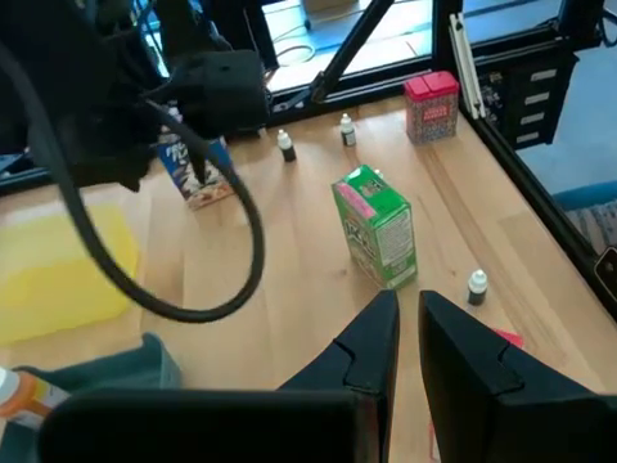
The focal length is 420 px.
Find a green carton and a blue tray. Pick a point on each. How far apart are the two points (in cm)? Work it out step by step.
Green carton: pixel (375, 210), depth ≈ 36.0 cm
Blue tray: pixel (140, 367), depth ≈ 40.6 cm
Offset in the image plane ≈ 27.6 cm
Depth offset = 40.6 - 36.0 = 4.6 cm
Straight-line distance = √(offset in the image plane² + depth offset²) = √(27.6² + 4.6²) = 28.0 cm
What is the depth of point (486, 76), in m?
0.703
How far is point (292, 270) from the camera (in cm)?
48.1
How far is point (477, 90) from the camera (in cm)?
61.4
